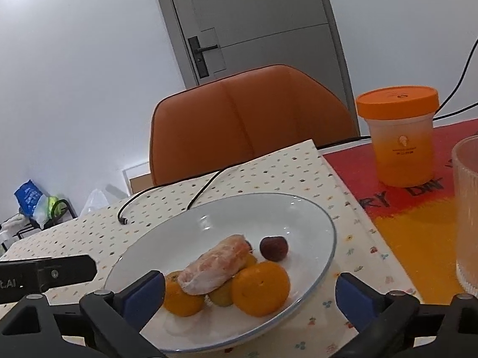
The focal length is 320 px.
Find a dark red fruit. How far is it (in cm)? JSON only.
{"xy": [274, 247], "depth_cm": 27.4}
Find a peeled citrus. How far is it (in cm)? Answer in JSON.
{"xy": [217, 264], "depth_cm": 22.8}
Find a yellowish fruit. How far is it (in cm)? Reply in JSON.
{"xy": [221, 295], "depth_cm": 23.9}
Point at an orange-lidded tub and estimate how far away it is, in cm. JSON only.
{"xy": [400, 133], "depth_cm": 31.8}
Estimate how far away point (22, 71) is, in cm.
150.6
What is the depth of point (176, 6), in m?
1.449
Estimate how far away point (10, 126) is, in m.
1.643
